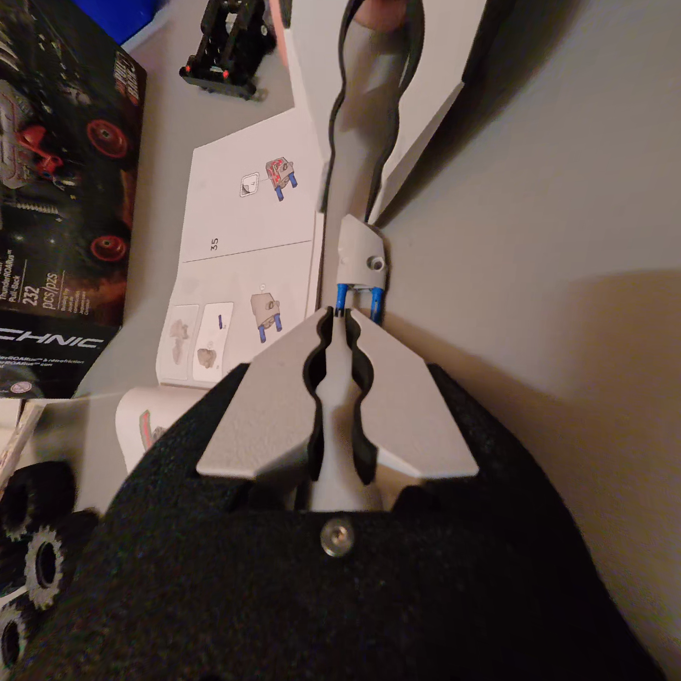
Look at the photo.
estimated depth of pixel (82, 302):
22 centimetres
Euclidean pixel (399, 44)–pixel (651, 197):
16 centimetres
estimated depth of pixel (164, 415):
17 centimetres
distance between pixel (187, 366) and pixel (164, 415):
4 centimetres
which farther pixel (399, 44) vs pixel (259, 71):
Pixel (259, 71)
d_depth(pixel (187, 366), pixel (464, 343)):
6 centimetres
